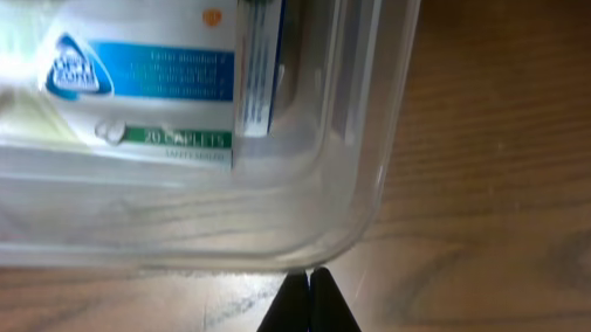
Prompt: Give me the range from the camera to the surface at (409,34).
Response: Approximately 16.4 cm.

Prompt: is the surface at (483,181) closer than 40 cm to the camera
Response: Yes

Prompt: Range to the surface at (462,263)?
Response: About 20.0 cm.

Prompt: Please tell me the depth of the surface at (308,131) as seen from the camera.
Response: About 17.7 cm from the camera.

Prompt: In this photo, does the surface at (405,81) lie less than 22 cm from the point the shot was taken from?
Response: Yes

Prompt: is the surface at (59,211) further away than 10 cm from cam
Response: Yes

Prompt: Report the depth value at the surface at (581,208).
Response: I'd estimate 19.3 cm.

